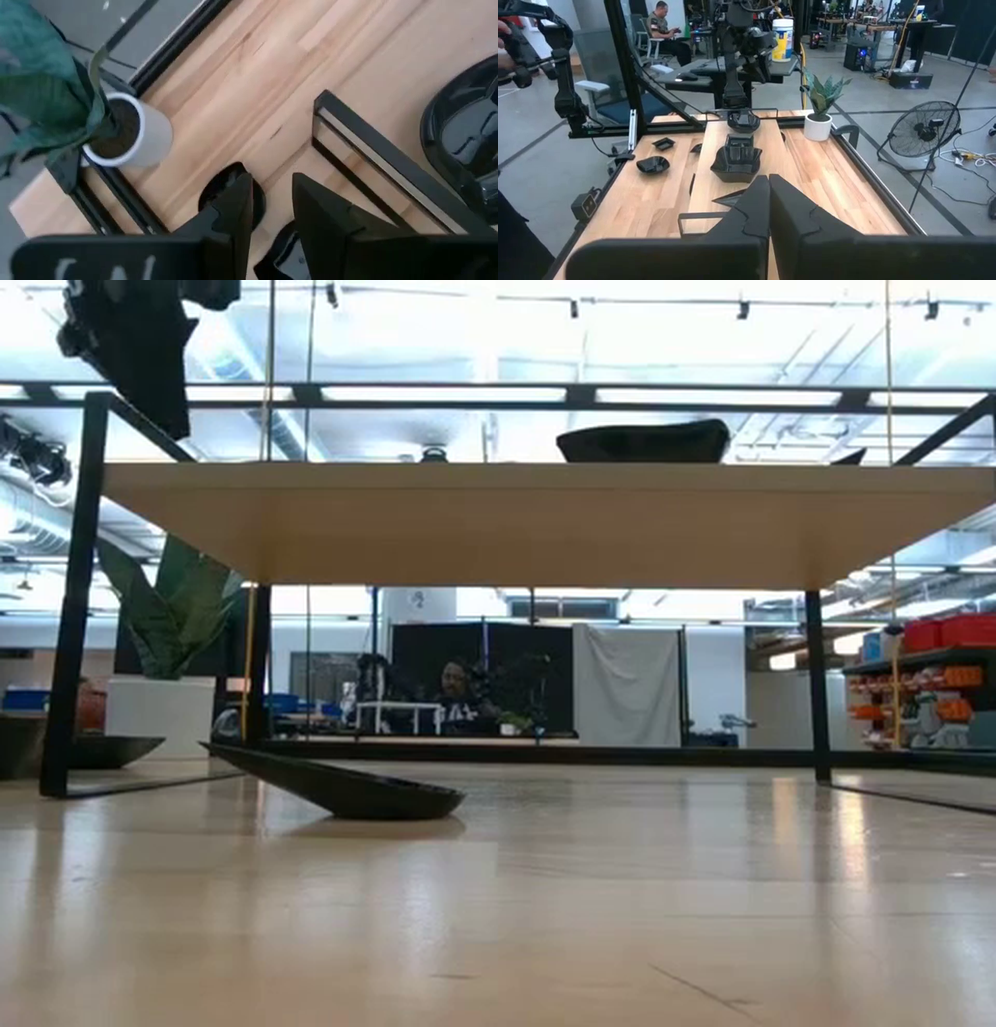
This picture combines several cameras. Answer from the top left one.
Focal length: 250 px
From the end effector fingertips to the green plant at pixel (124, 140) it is 268 mm.
